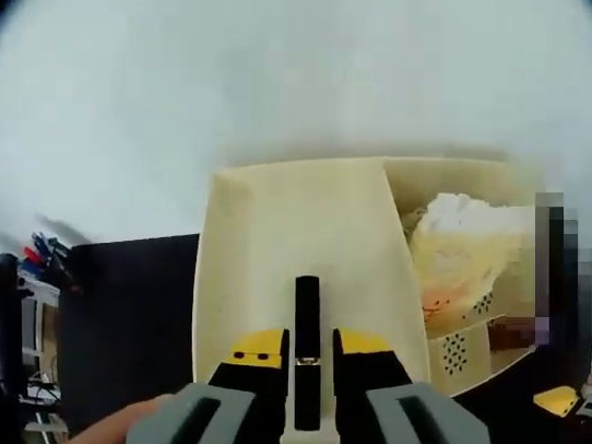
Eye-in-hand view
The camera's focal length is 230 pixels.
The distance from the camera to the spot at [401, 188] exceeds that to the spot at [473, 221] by 6.5 centimeters.
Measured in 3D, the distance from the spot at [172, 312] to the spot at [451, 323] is 35.3 centimeters.
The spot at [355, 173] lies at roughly 16.3 centimeters from the camera.
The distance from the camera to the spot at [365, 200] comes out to 15.1 centimeters.
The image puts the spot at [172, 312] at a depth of 25.8 centimeters.
